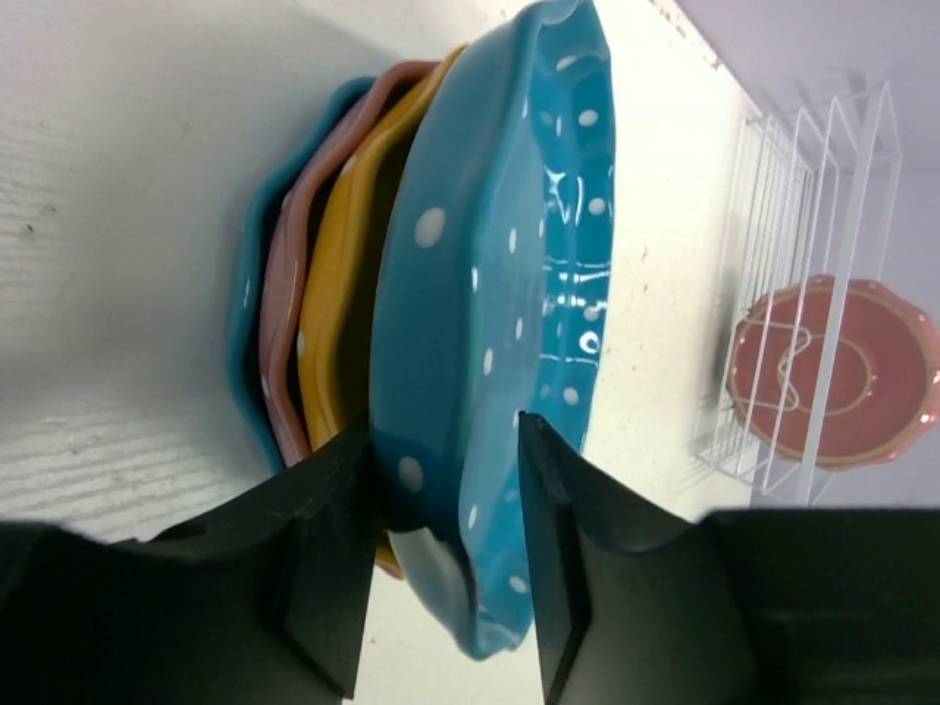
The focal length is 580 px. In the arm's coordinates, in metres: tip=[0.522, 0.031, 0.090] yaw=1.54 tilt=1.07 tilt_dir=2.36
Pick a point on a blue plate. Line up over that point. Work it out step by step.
Blue plate: at (243, 375)
Spot straight below the gripper: (273, 379)
Offset right in the image ≈ -0.016 m
Offset up in the image ≈ 0.006 m
Image right, in the arm's axes = (cos(yaw), sin(yaw)) = (cos(1.54), sin(1.54)) = (0.031, 1.000)
Image up, in the arm's axes = (-sin(yaw), cos(yaw)) = (-1.000, 0.031)
Move = offset right × image right + offset up × image up = -0.016 × (0.031, 1.000) + 0.006 × (-1.000, 0.031) = (-0.006, -0.016) m
Goal = tip + move = (0.522, 0.031) + (-0.006, -0.016) = (0.516, 0.015) m
Length of the move = √((-0.006)² + (-0.016)²) = 0.017 m
Already lined up (within 0.02 m)? 0.017 < 0.02, so yes
